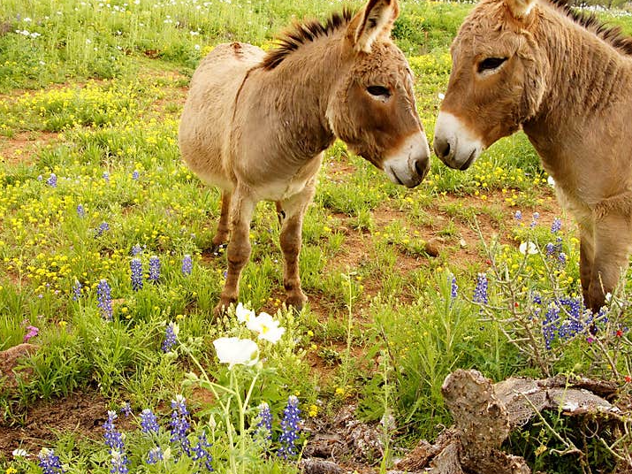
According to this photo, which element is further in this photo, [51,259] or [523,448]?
[51,259]

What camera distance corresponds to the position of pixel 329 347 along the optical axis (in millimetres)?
3539

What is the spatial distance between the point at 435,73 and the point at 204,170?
6267 millimetres

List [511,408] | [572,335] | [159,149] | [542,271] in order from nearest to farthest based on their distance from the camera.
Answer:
[511,408] → [572,335] → [542,271] → [159,149]

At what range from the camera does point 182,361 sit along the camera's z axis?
3337 mm

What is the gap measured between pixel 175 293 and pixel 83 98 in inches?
186

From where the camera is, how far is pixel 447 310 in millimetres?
2874

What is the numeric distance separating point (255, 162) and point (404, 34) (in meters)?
9.84

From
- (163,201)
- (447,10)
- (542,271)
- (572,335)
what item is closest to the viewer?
(572,335)

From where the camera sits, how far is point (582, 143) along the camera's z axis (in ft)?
9.41

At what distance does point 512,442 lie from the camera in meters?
2.23

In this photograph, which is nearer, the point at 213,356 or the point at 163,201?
the point at 213,356

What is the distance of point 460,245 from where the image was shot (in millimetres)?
4901

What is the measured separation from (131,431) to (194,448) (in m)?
0.81

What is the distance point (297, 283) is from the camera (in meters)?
4.06

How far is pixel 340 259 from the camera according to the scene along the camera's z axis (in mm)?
4682

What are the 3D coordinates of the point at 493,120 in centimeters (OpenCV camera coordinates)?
(88, -57, 278)

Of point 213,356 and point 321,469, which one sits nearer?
point 321,469

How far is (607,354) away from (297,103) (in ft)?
7.22

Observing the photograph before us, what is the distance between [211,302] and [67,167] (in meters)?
2.86

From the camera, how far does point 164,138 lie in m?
6.54

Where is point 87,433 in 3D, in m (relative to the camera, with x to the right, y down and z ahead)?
(-1.11, 0.96, 2.69)

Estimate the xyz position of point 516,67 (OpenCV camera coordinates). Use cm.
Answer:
(98, -82, 274)
